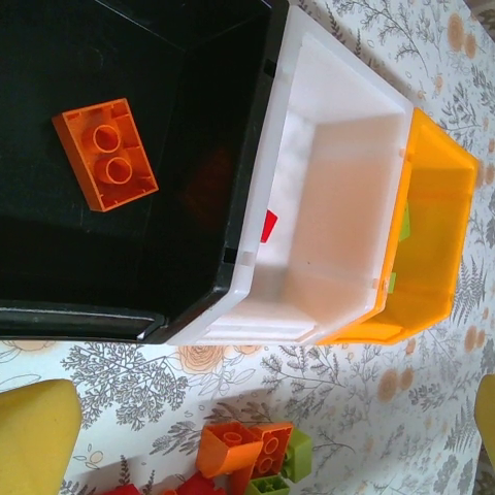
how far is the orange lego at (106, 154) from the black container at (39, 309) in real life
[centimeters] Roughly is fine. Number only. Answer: 8
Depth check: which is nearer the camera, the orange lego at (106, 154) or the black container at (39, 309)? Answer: black container
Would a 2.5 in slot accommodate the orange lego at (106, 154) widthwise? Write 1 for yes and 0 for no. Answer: 1
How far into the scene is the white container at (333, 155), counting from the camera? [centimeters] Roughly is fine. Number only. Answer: 30
